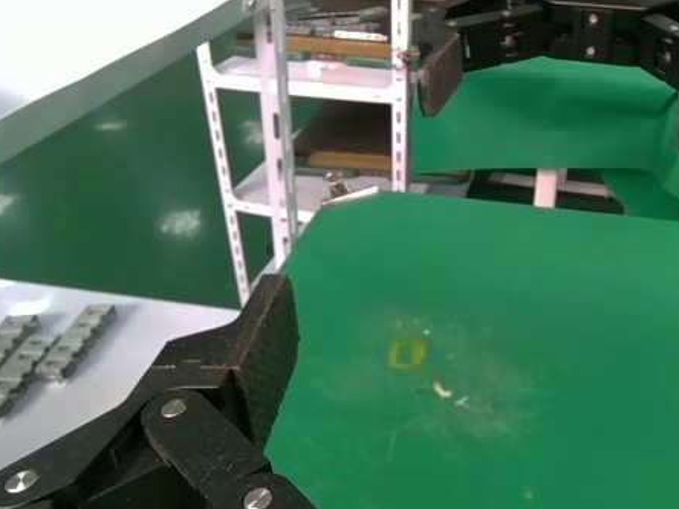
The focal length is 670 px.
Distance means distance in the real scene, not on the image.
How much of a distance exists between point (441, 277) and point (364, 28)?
1.159 meters

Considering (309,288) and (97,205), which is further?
(97,205)

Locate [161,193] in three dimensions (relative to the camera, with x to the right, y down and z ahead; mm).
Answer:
(-644, -228, 2624)

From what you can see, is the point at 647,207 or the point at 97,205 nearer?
the point at 647,207

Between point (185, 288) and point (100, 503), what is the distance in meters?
2.076

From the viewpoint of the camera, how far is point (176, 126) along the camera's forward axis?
3131mm

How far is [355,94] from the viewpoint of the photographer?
5.108 ft

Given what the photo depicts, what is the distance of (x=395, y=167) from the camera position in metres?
1.595

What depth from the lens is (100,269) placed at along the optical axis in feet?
7.344

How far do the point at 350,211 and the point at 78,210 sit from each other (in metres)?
1.968

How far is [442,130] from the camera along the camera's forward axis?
56.33 inches

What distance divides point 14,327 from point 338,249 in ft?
1.282

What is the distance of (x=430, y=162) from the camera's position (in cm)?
147.3

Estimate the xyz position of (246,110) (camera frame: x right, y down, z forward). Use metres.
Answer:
(-0.398, -0.644, 3.090)

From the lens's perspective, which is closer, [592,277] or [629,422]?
[629,422]

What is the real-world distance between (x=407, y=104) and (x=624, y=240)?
0.837 metres

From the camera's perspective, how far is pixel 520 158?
57.32 inches

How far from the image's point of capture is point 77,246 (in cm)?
235.3

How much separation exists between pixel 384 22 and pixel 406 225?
1087mm

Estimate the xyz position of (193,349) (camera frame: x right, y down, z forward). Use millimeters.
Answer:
(-26, 18, 130)

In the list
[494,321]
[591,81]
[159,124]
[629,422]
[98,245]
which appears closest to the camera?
[629,422]

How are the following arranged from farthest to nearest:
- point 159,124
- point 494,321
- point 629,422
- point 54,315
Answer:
1. point 159,124
2. point 54,315
3. point 494,321
4. point 629,422

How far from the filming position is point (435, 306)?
651 mm
